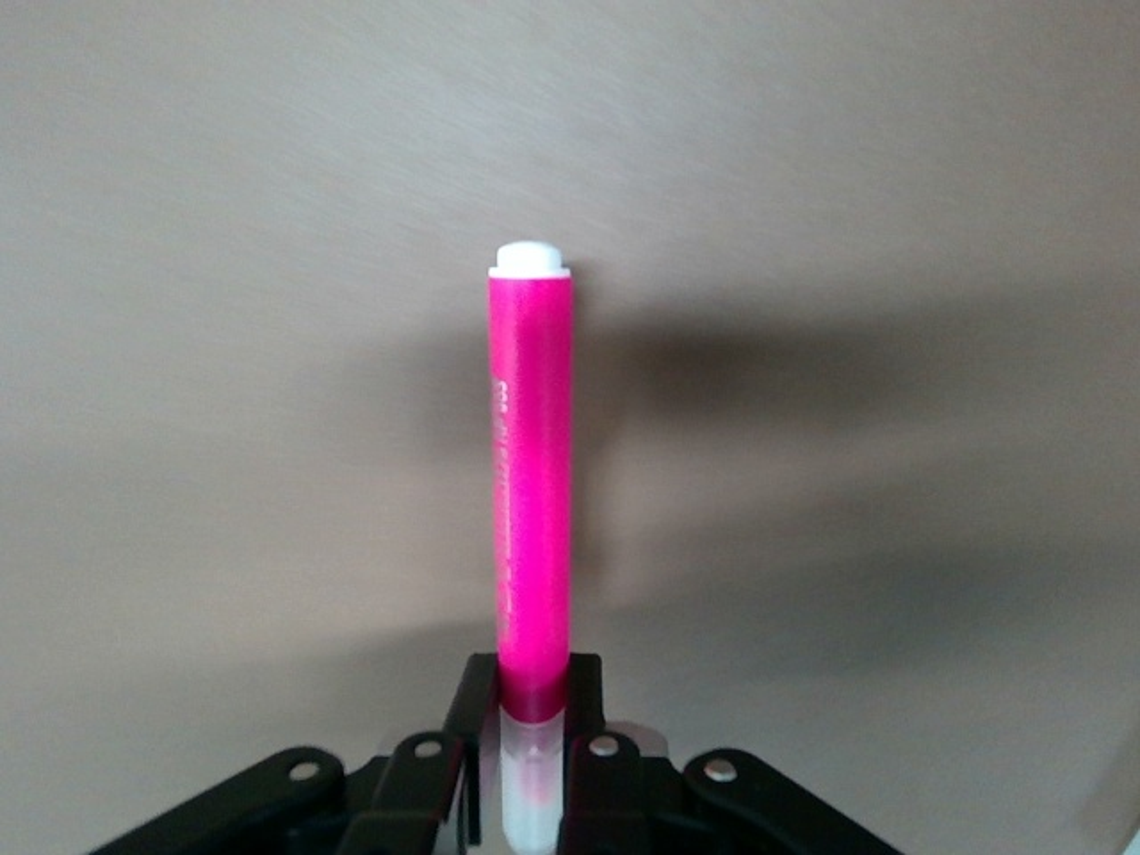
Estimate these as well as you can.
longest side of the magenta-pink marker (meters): 0.096
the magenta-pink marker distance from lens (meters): 0.120
